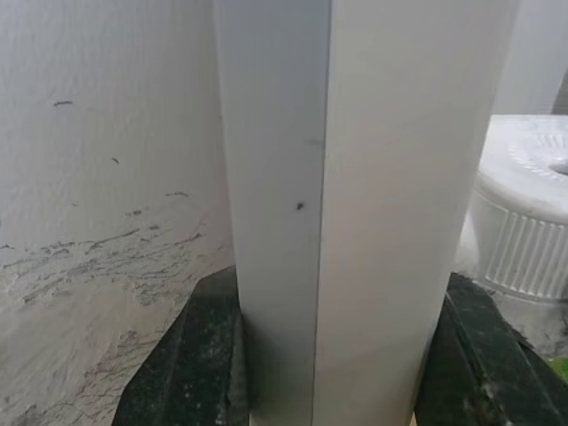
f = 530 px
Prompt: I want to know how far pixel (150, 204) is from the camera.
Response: 11.0 centimeters

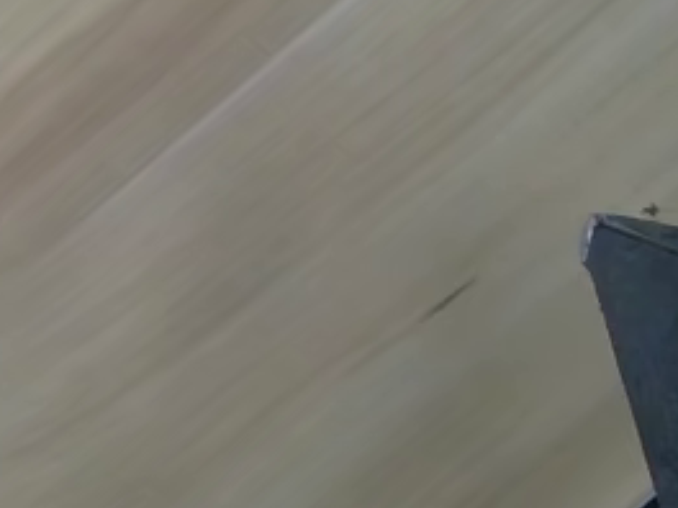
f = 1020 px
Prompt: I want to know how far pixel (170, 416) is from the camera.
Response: 19.0 centimeters

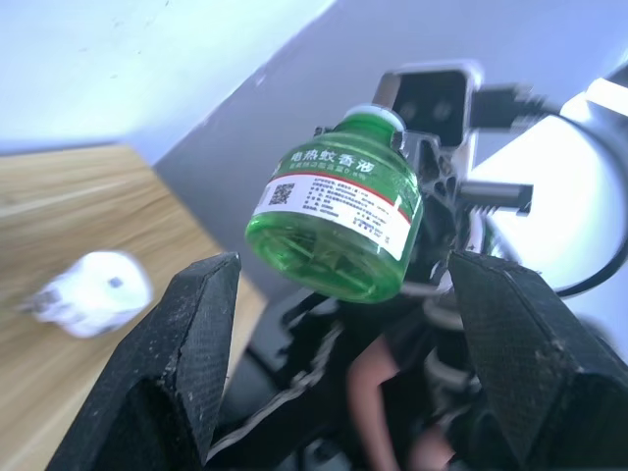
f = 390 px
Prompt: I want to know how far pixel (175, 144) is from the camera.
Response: 70.2 centimeters

